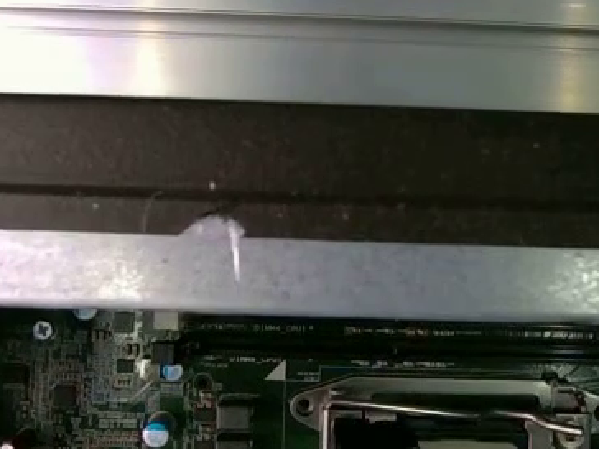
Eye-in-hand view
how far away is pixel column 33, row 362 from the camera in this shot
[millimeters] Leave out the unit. 209
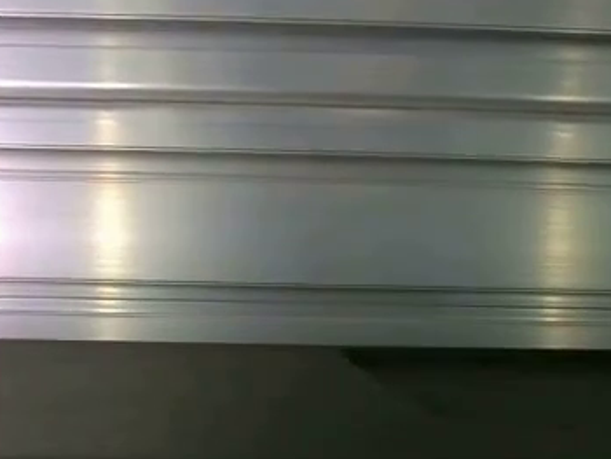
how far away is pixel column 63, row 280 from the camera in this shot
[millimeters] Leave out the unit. 252
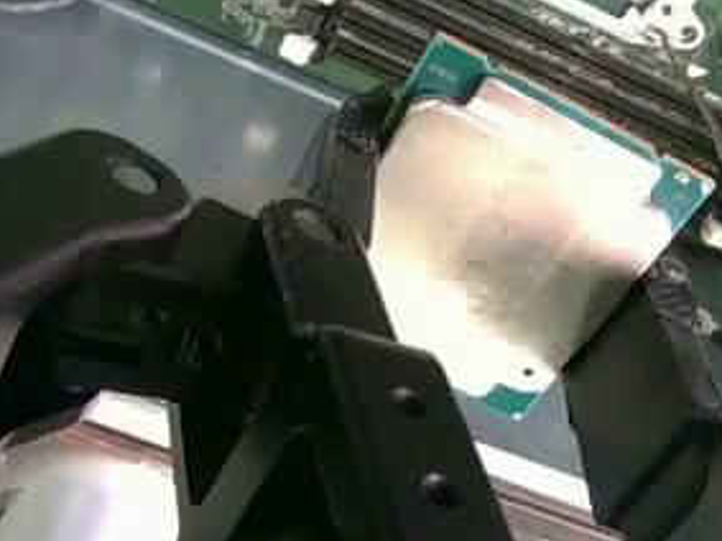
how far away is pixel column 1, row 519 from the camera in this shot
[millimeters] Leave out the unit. 422
